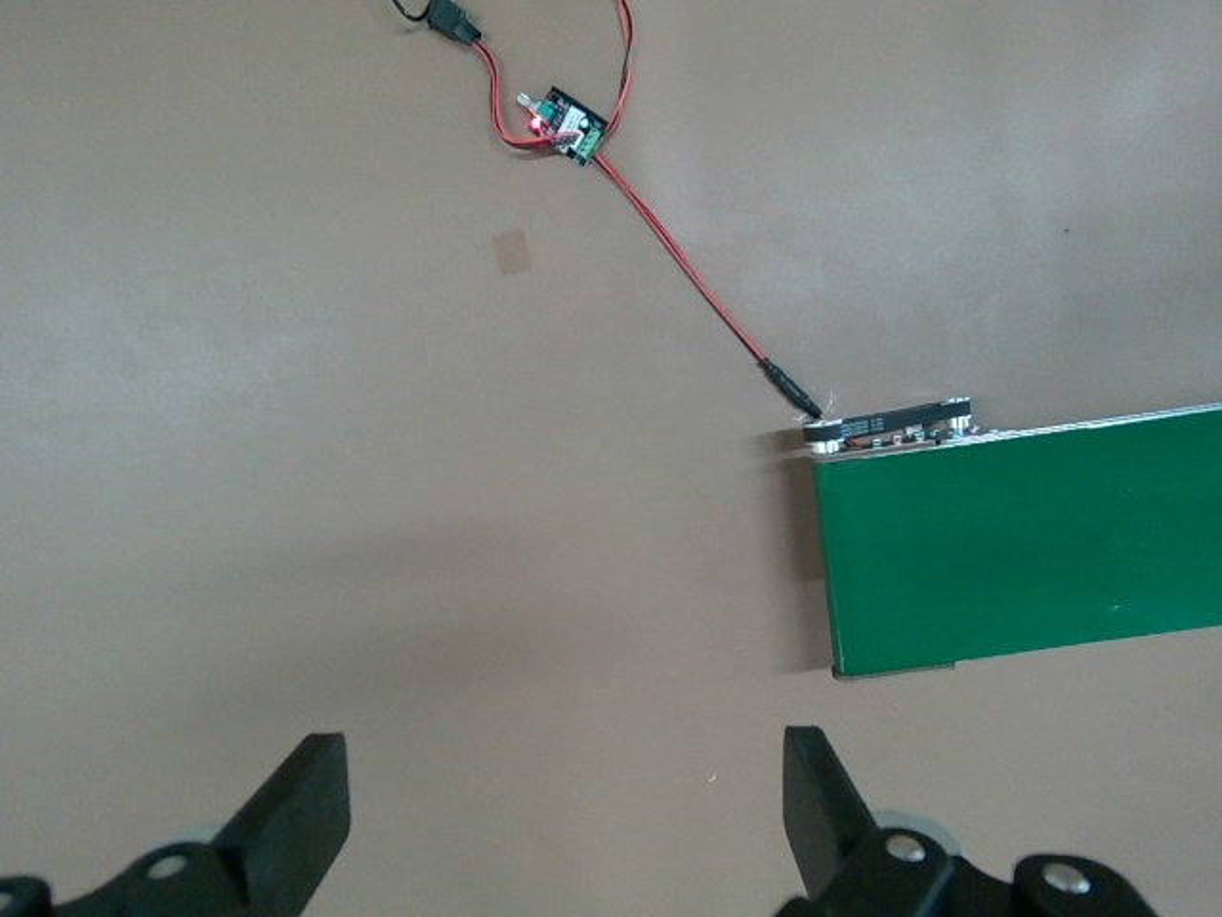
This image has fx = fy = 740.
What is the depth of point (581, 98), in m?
0.528
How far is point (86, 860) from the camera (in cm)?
61.2
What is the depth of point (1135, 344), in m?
0.541
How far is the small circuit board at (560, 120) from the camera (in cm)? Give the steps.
Physical size ≈ 6.5 cm
Opposite edges: (524, 94), (597, 146)
Apparent size = √((597 − 524)² + (146 − 94)²) = 90 px
Distance from the camera = focal length × physical size / apparent size = 740 × 6.5 / 90 = 53.4 cm
